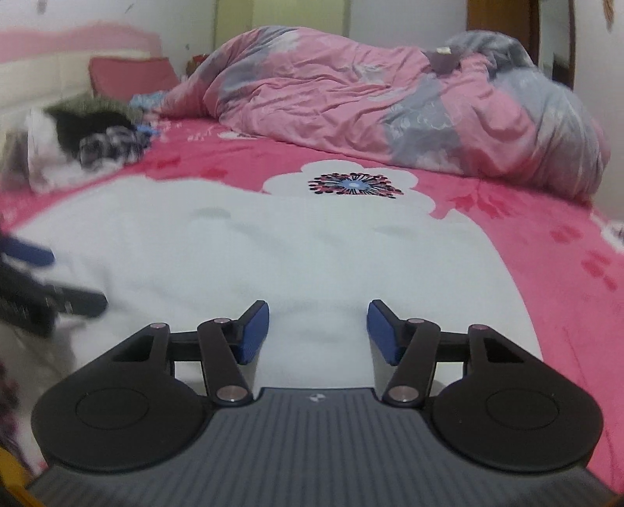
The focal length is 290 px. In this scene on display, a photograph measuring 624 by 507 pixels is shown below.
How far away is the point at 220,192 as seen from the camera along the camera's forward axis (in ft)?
1.047

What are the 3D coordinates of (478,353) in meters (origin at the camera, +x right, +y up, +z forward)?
(0.046, -0.032, 0.070)

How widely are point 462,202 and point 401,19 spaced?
231.9cm

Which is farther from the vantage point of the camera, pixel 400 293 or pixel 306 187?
pixel 306 187

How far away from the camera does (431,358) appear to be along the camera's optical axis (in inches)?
2.77

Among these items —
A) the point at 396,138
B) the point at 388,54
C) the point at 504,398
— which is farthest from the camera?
the point at 388,54

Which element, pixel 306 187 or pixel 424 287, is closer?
pixel 424 287

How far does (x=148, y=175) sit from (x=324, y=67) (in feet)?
2.031

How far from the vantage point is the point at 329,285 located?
0.603ft

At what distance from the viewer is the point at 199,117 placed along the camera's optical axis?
1.018 metres

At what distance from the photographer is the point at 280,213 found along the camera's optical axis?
0.277 meters

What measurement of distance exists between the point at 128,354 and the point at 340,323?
0.111m

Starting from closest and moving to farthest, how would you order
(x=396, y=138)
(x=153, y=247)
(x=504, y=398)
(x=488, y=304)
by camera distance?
(x=504, y=398) < (x=488, y=304) < (x=153, y=247) < (x=396, y=138)

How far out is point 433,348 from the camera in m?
0.076

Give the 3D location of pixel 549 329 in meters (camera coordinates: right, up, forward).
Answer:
(0.178, -0.068, 0.164)

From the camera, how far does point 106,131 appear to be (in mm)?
503

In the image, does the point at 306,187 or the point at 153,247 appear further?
the point at 306,187

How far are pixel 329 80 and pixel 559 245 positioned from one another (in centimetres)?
71.7

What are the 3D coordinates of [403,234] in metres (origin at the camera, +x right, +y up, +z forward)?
(0.076, 0.006, 0.247)

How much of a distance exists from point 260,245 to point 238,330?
13.0cm

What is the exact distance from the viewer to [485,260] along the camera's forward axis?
214 mm

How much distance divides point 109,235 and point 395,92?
0.684m

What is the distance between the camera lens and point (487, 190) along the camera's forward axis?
45.5 cm
